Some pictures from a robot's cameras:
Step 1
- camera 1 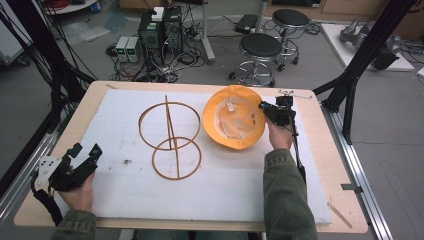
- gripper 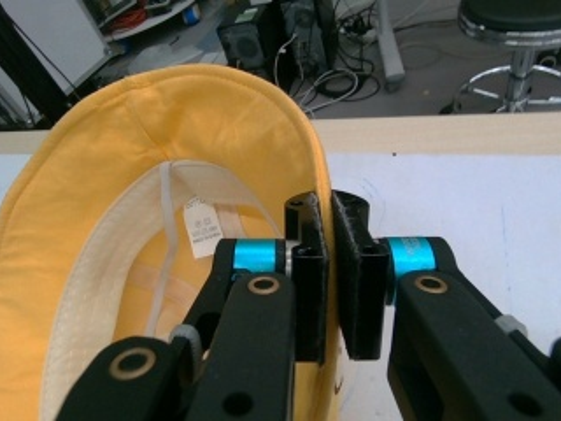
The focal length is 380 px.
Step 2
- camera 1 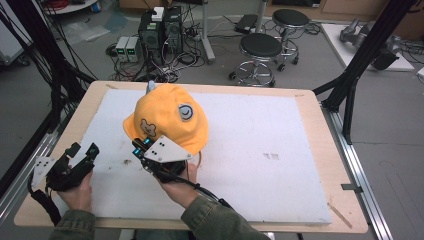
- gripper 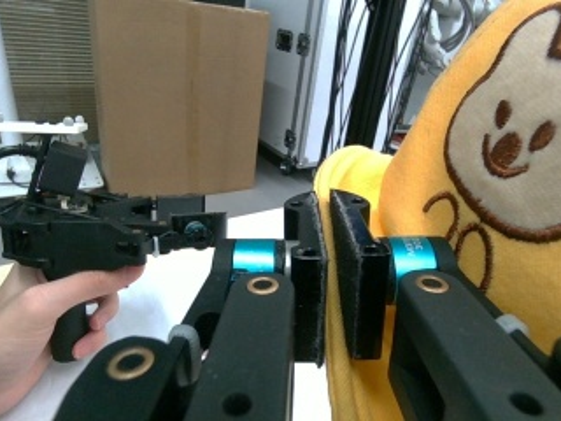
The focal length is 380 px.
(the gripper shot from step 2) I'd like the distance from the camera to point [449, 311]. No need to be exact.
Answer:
0.06 meters
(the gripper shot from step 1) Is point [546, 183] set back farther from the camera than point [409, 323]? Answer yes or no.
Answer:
yes
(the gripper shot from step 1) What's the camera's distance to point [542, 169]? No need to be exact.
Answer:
0.24 meters
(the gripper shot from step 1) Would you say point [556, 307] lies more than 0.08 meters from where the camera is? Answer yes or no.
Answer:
yes
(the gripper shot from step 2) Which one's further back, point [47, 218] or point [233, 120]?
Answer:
point [233, 120]
